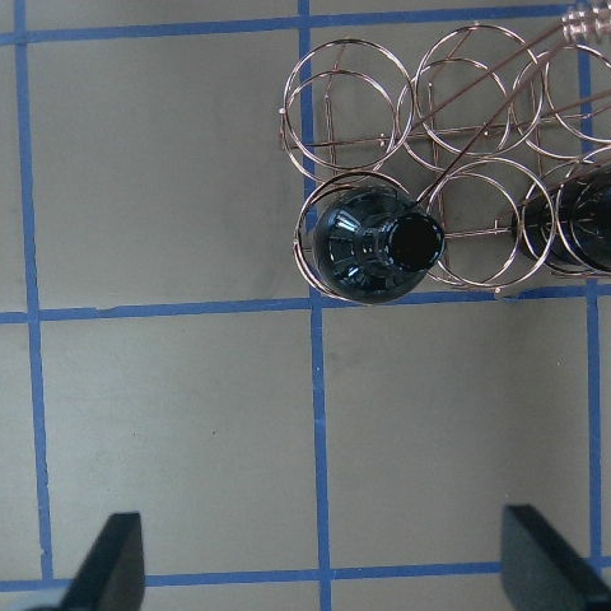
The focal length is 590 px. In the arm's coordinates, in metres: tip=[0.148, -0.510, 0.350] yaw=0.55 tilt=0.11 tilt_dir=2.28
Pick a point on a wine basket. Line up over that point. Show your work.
Wine basket: at (456, 192)
Going straight down, the gripper lands at: (297, 379)
Offset right in the image: about 0.139 m
Offset up in the image: about 0.159 m
Image right, in the arm's axes = (cos(yaw), sin(yaw)) = (cos(0.55), sin(0.55)) = (0.853, 0.523)
Image up, in the arm's axes = (-sin(yaw), cos(yaw)) = (-0.523, 0.853)
Move = offset right * image right + offset up * image up = 0.139 * (0.853, 0.523) + 0.159 * (-0.523, 0.853) = (0.035, 0.208) m
Target = tip + move = (0.148, -0.510) + (0.035, 0.208) = (0.183, -0.302) m
Length of the move = sqrt(0.035^2 + 0.208^2) = 0.211 m
Lined up already (within 0.02 m)? 0.211 >= 0.02, so no
